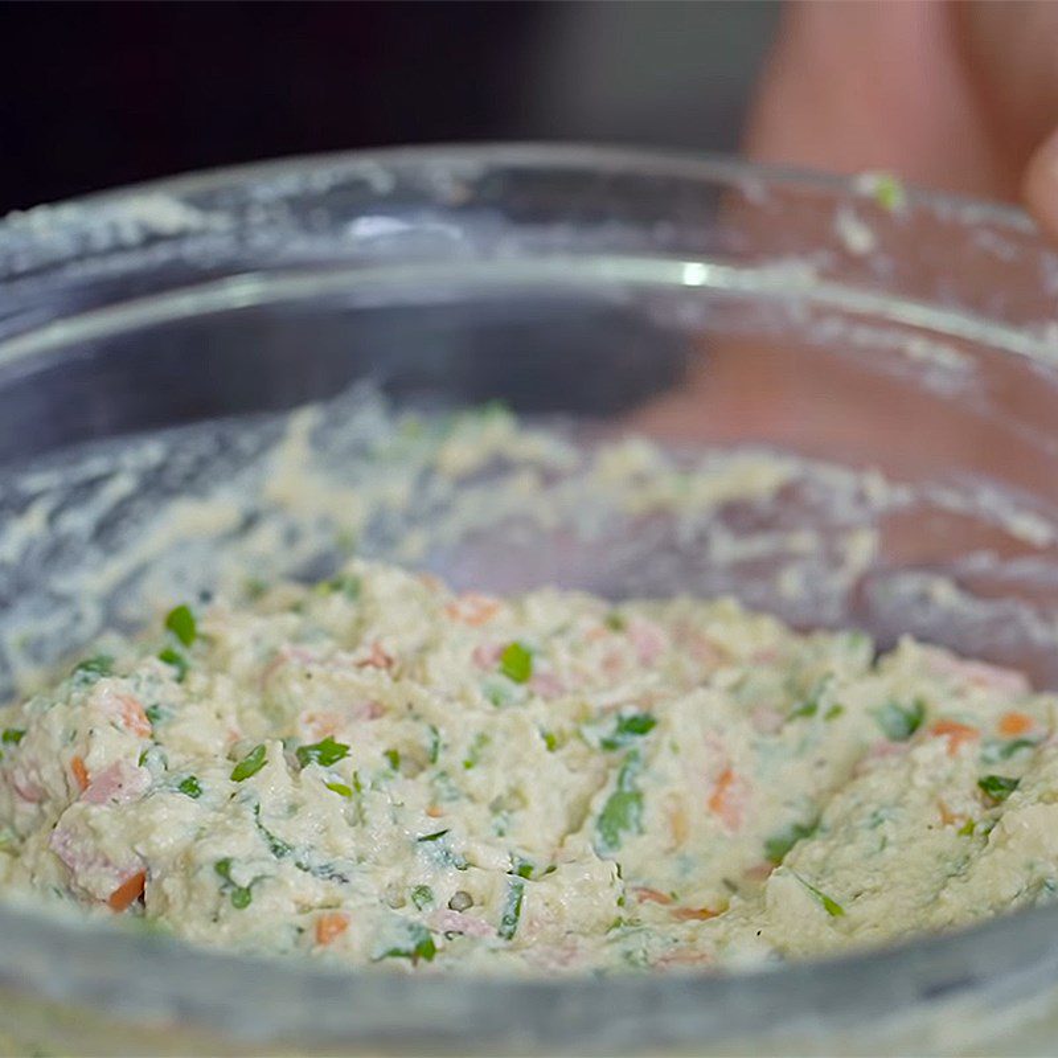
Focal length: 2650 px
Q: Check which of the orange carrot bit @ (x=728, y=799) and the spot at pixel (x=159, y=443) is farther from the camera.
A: That's the spot at pixel (x=159, y=443).
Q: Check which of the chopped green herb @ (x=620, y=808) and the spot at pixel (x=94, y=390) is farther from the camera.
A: That's the spot at pixel (x=94, y=390).
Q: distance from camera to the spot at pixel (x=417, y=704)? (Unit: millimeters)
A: Looks like 417 mm.
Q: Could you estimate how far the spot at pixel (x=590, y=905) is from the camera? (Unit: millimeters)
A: It's about 388 mm away.
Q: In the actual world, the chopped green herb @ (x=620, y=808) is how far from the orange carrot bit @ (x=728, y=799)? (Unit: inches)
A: Looks like 0.8 in.
